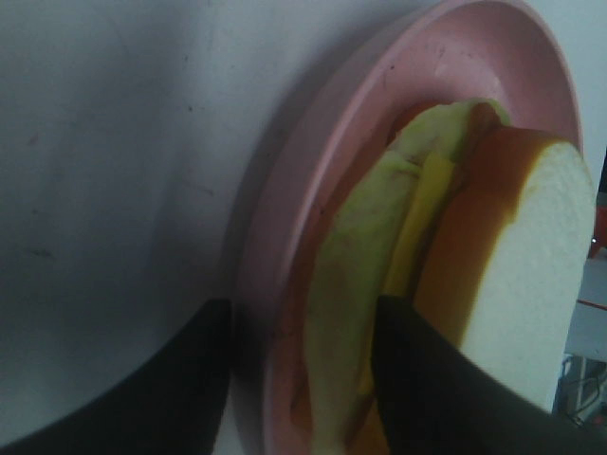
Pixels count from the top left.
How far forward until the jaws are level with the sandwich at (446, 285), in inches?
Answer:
0.9 in forward.
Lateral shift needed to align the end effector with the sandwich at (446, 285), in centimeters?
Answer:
4.3 cm right.
